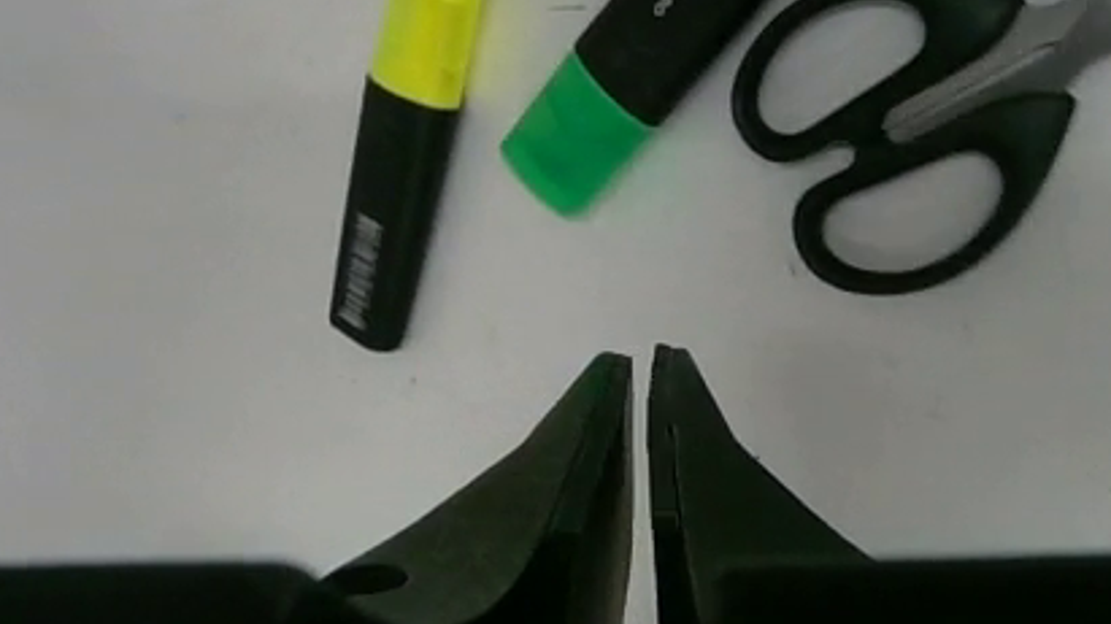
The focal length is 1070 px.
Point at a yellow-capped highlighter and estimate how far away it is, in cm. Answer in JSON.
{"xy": [414, 90], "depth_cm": 26.1}
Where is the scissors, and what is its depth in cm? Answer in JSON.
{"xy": [996, 63], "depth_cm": 20.3}
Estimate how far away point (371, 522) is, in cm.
31.5
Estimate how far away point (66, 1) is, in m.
0.349
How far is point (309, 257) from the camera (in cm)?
31.1
